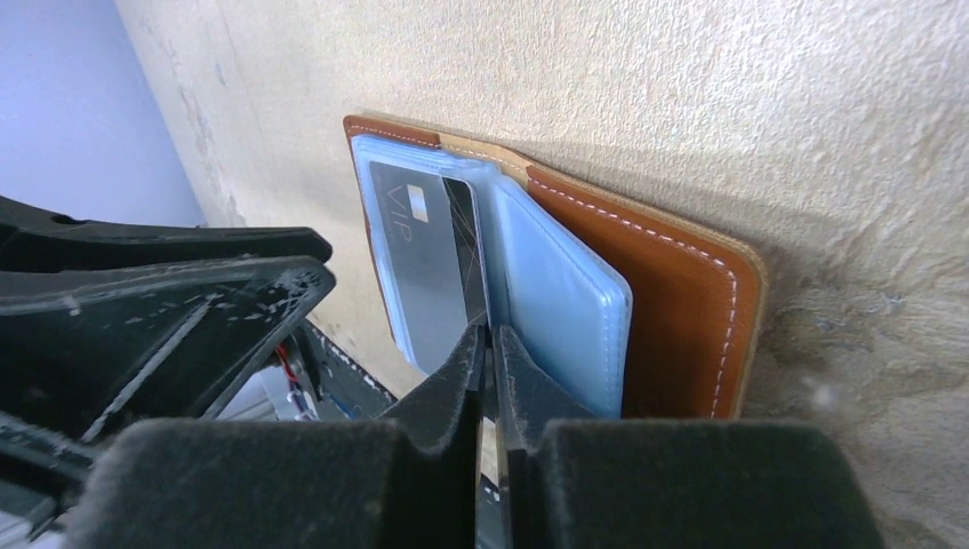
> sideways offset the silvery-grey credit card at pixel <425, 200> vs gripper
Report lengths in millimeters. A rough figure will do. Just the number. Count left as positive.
18
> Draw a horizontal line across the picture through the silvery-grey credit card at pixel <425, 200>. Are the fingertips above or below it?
below
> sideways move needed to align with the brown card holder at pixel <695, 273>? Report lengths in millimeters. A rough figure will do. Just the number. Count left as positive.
-38
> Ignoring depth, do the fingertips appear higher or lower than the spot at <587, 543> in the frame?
higher
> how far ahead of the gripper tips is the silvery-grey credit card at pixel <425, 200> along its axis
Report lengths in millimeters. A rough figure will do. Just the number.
25
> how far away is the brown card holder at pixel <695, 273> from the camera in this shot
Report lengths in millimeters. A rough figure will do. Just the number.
89
